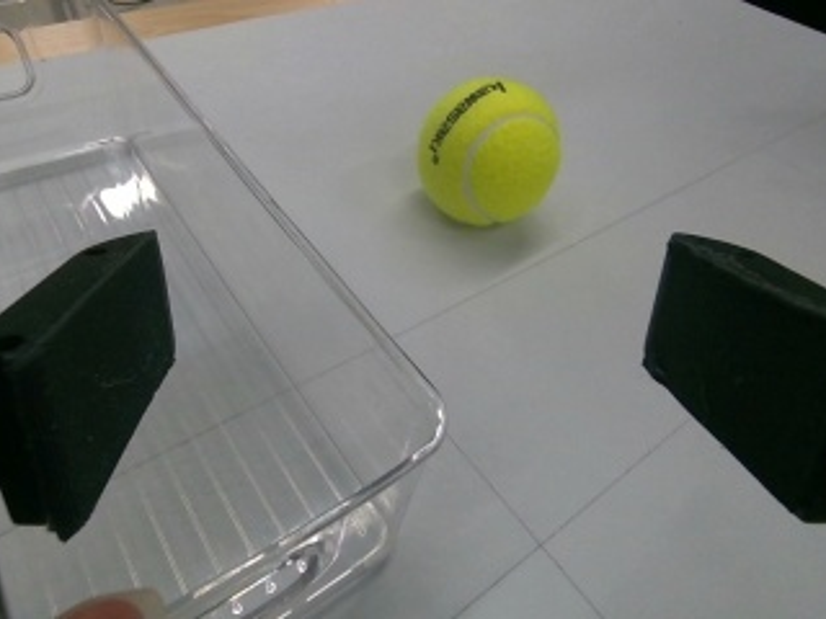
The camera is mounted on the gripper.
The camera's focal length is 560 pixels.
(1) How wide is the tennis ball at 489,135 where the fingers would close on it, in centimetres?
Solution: 6.1 cm
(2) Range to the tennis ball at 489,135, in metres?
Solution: 0.234 m
